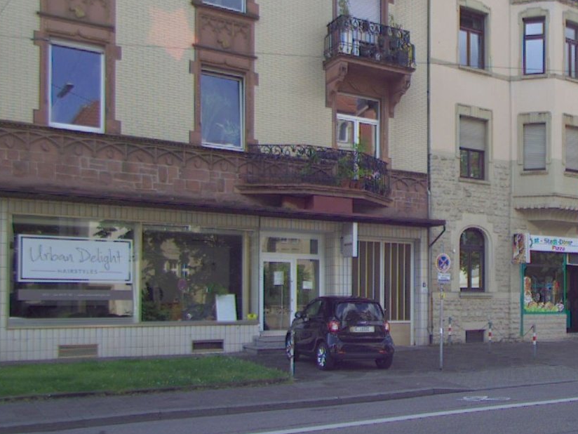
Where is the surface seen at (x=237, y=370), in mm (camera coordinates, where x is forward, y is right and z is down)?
(12496, -900, 2626)

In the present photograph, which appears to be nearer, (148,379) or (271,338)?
(148,379)

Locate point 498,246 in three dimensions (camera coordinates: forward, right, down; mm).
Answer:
(22132, 6910, 886)

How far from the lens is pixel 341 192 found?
1887 cm

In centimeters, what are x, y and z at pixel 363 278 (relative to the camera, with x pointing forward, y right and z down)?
(2021, 219, 171)

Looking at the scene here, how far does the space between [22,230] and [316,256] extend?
785 centimetres

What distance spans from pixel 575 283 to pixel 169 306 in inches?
555

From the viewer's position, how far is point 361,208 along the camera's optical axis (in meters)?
19.0

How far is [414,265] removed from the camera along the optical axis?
2079 cm

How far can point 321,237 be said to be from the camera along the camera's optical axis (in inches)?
794

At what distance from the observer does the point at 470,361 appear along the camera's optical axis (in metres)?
15.4

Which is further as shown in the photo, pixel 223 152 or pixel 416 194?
pixel 416 194

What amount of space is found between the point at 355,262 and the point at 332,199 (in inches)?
91.7

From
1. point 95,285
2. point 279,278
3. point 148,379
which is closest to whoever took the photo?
point 148,379

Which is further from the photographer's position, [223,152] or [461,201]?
[461,201]

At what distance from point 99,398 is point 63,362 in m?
3.26

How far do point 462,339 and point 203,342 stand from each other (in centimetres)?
800

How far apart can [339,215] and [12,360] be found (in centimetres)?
908

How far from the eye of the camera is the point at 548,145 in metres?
22.1

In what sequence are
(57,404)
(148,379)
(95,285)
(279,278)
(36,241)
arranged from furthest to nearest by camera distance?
(279,278), (95,285), (36,241), (148,379), (57,404)

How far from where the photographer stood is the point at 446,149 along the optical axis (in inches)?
849

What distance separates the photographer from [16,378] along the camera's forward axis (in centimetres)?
1141

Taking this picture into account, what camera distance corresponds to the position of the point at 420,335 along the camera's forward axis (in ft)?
67.4
